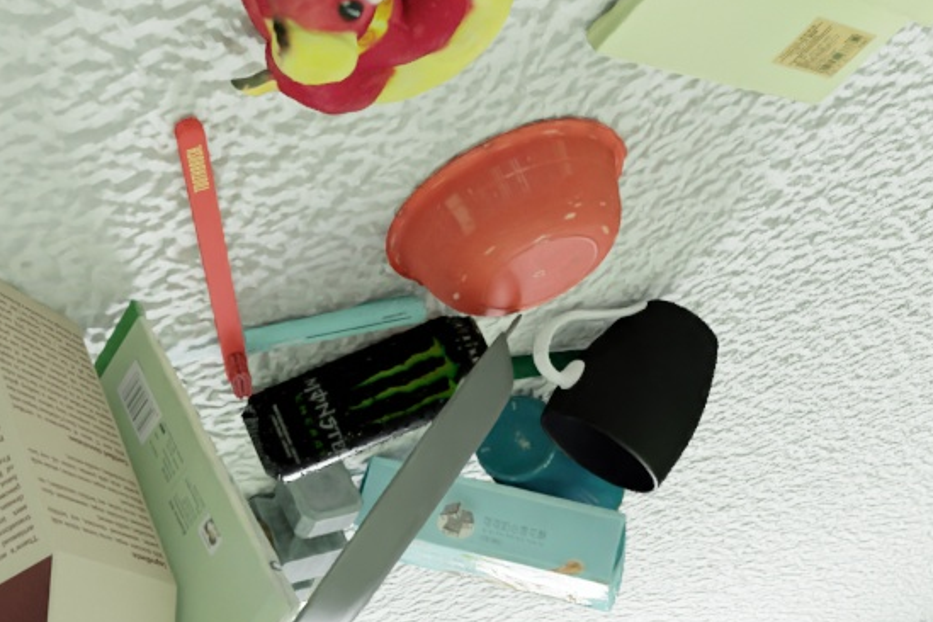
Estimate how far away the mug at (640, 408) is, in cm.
94.1
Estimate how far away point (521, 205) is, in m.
0.747
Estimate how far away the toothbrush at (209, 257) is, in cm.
70.3
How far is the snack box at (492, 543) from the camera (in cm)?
101.3
